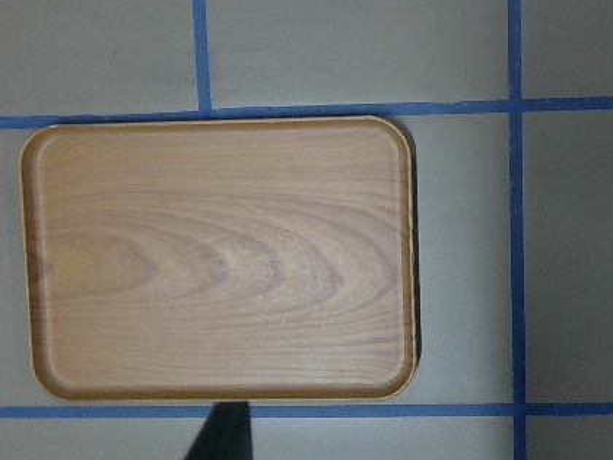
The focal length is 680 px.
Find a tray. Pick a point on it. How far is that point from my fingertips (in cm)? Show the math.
Where the fingertips would meet: at (453, 415), depth ≈ 16.0 cm
Tray: at (224, 260), depth ≈ 53.7 cm
Forward = object depth - fingertip depth = 53.7 - 16.0 = 37.7 cm
Right of the fingertips ≈ -15.5 cm
Down from the fingertips ≈ 1.4 cm
Distance = sqrt(forward^2 + right^2 + down^2) = sqrt(37.7^2 + (-15.5)^2 + 1.4^2) = 40.8 cm
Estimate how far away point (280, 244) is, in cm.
53.4
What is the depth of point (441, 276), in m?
0.532
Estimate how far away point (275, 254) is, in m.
0.535
